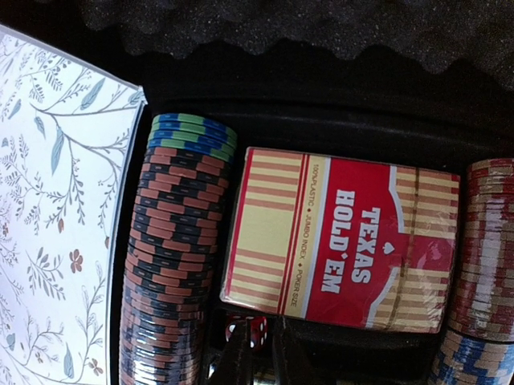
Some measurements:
<question>If you slide a sheet of paper up over the printed photo from its bottom edge, which of the card pack @ (337, 241) or the red die @ (259, 330) gets hidden first?</question>
<answer>the red die</answer>
<question>Splitting the picture with one vertical line so the card pack @ (337, 241) and the red die @ (259, 330) land on different sides, which side gets the red die @ (259, 330): left or right?</question>
<answer>left</answer>
<question>Which side of the frame, right or left, would you cut away to lose the card pack @ (337, 241) while keeping the red die @ (259, 330)?</question>
<answer>right</answer>
